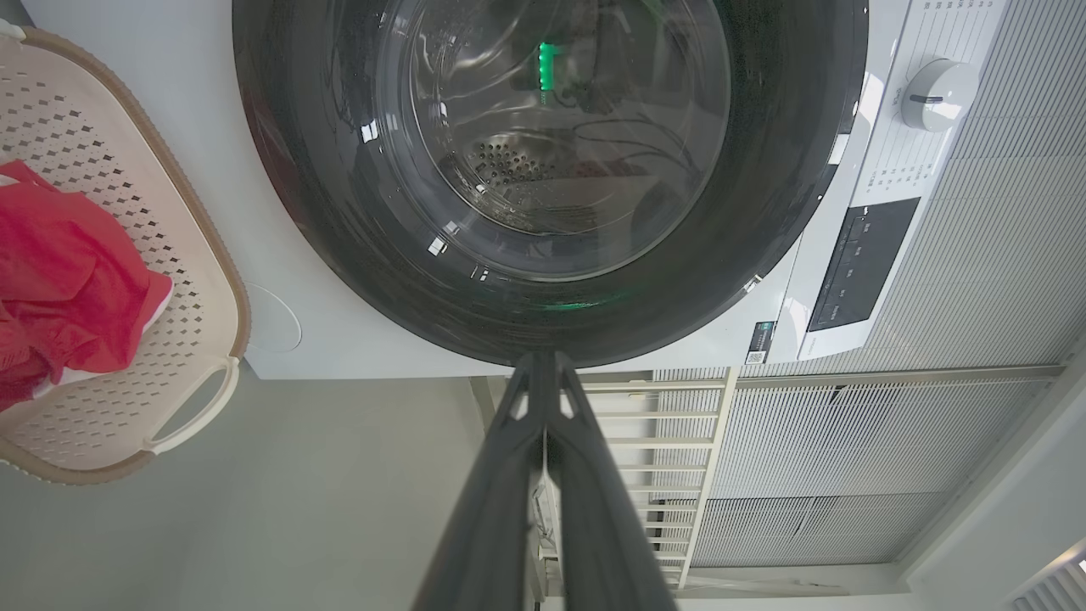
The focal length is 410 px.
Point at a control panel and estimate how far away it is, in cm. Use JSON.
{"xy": [860, 262], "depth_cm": 44.6}
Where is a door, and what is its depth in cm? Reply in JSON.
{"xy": [763, 221], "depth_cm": 36.9}
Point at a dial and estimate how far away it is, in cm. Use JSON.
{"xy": [933, 90], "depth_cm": 33.2}
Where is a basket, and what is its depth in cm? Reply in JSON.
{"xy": [212, 279], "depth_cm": 40.1}
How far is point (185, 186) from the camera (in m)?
0.358
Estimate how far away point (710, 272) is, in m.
0.401
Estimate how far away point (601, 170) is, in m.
0.405
